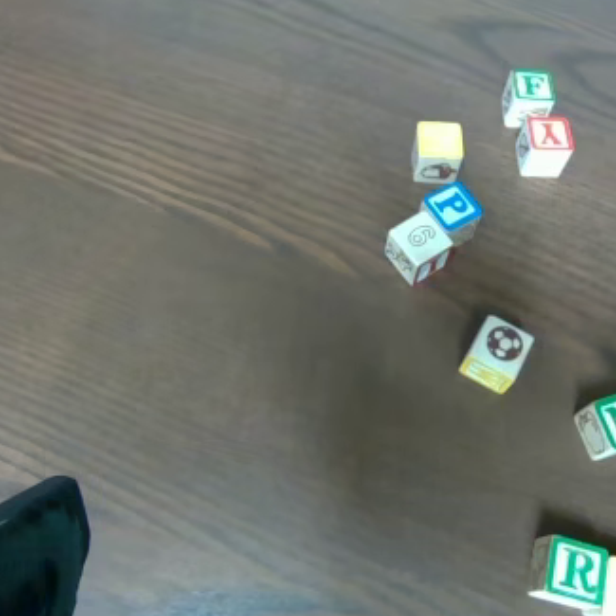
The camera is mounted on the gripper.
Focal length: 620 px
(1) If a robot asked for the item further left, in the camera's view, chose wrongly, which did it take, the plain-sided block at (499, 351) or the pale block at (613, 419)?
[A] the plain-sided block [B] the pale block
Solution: B
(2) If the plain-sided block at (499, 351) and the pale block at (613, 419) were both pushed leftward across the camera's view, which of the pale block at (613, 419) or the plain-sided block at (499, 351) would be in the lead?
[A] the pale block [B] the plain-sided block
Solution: B
